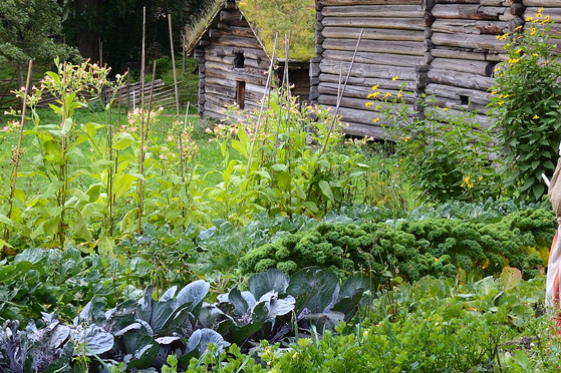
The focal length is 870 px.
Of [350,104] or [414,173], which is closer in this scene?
[414,173]

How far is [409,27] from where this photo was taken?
636 inches

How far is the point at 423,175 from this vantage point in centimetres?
922

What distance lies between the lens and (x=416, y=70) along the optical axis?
16.0m

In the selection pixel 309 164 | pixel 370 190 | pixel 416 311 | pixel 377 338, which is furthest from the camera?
pixel 370 190

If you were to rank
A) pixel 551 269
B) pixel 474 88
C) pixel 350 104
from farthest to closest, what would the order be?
pixel 350 104 > pixel 474 88 > pixel 551 269

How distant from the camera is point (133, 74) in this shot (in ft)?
110

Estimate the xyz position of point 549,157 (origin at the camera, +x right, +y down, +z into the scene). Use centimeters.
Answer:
(259, -28, 832)

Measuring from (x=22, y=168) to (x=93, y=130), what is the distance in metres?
2.62

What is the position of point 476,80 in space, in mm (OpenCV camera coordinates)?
(3357, -1815, 14800)

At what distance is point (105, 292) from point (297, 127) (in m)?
3.31

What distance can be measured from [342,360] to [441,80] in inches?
485

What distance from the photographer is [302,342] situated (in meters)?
4.09

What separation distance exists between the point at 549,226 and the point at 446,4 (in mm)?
8722

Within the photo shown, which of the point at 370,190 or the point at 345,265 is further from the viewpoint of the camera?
the point at 370,190

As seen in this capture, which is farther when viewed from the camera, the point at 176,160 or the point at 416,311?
the point at 176,160

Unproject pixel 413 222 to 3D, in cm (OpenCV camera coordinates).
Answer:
(99, 26, 646)

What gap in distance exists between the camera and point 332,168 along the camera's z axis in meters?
7.62

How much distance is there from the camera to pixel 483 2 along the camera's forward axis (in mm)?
14366

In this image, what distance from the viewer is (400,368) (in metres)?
4.14

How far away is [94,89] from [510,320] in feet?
10.6

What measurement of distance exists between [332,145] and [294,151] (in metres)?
0.57

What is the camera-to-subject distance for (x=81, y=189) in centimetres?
655
